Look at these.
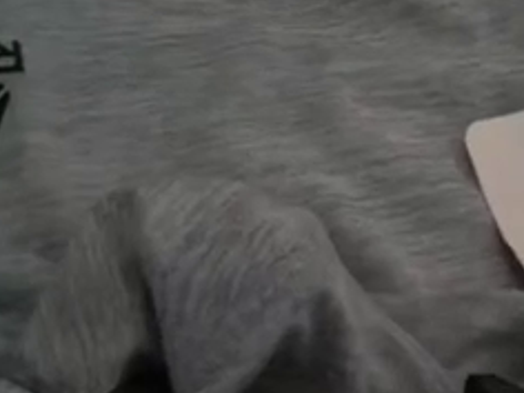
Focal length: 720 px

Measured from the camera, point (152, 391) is 94 mm away.
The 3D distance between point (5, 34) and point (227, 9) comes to 54 mm.
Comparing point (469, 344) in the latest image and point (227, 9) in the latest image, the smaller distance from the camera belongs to point (469, 344) in the latest image.
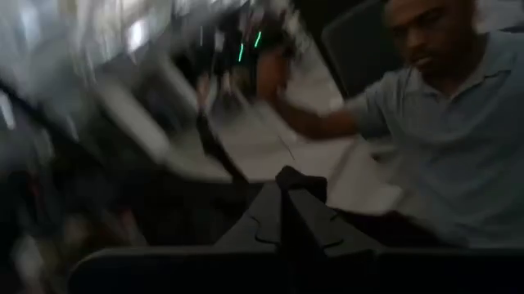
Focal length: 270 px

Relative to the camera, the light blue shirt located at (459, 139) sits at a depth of 581 mm.
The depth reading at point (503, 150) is 550 mm.
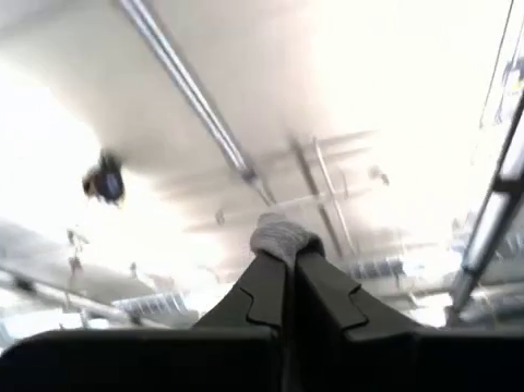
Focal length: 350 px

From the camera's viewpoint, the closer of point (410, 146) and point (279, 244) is point (279, 244).
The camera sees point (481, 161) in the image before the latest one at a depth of 579 mm.
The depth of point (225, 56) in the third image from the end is 179 mm.
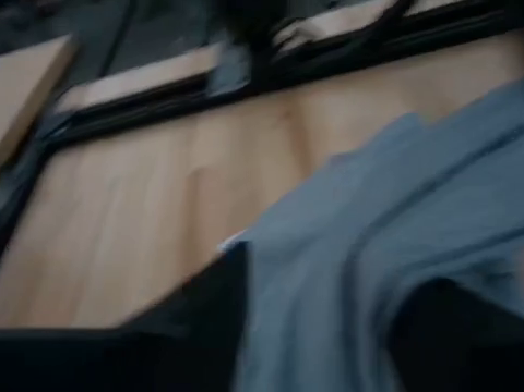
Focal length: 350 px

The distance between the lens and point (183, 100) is 528 mm.
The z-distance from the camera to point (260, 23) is 444 mm.
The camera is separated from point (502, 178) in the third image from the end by 569 mm.
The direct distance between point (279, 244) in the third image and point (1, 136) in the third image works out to 3089 mm.
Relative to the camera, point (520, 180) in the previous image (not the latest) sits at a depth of 1548 mm.
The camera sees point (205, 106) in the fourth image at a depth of 522 mm.
